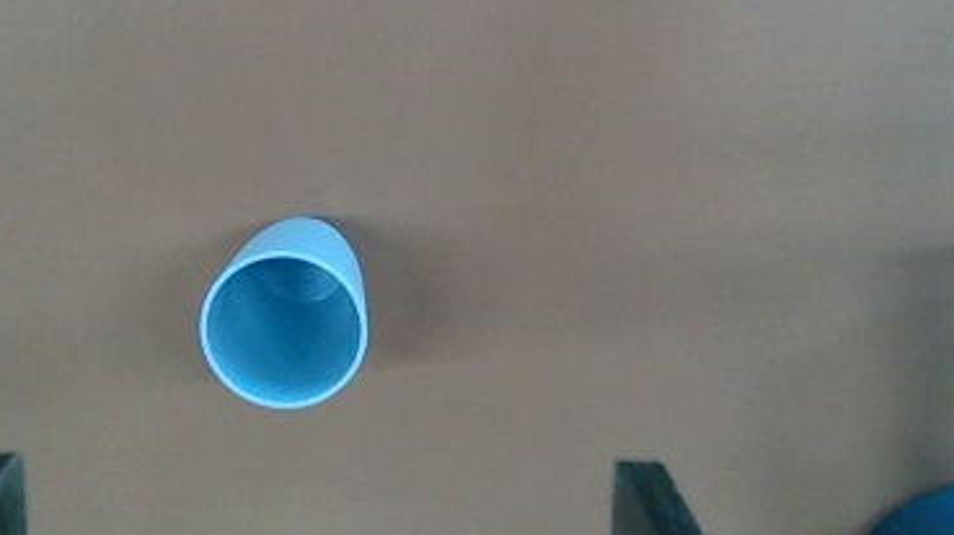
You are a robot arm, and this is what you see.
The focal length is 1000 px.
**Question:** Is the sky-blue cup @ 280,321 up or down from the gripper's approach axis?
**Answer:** It's down in the gripper's frame.

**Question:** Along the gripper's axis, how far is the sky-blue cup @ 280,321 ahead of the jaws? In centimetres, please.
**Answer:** Approx. 37.1 centimeters.

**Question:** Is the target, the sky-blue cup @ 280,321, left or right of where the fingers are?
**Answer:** Left, no doubt.

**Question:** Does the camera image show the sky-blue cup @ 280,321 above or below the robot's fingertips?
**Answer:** The sky-blue cup @ 280,321 appears above the robot's fingertips in the camera image.

